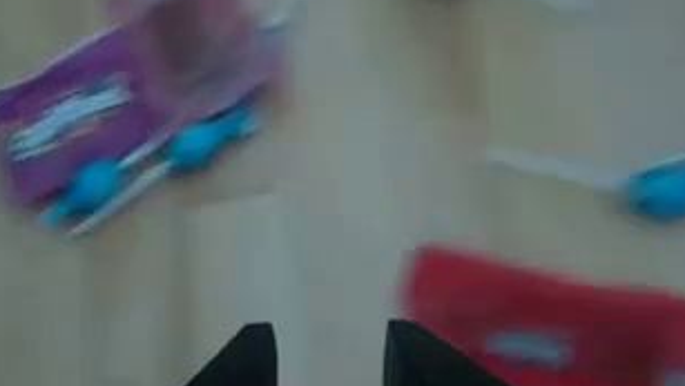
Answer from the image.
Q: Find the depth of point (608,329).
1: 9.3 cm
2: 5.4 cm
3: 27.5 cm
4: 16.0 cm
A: 3
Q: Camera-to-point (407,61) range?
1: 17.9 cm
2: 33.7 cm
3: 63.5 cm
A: 2
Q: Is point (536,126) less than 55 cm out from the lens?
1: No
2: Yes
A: 2
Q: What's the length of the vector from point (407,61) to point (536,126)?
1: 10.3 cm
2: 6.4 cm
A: 2
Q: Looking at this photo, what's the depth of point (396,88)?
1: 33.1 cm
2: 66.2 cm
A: 1
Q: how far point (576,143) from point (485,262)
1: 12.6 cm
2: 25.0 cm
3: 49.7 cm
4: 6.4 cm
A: 4
